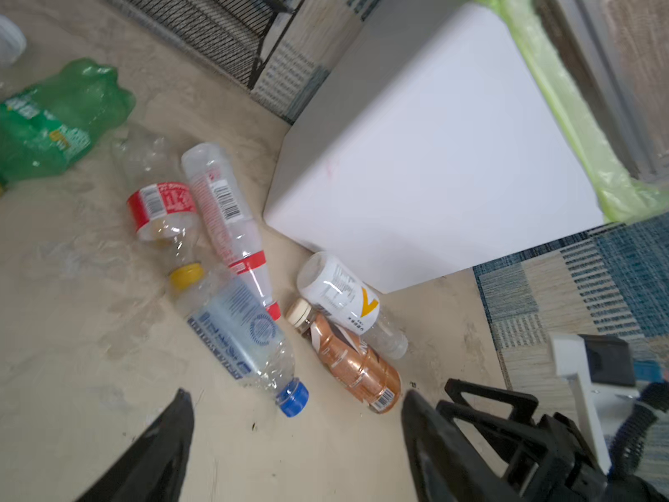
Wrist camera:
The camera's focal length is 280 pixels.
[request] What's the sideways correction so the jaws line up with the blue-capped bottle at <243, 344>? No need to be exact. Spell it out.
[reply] Left five centimetres
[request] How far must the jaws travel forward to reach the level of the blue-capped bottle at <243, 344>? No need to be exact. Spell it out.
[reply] Thirteen centimetres
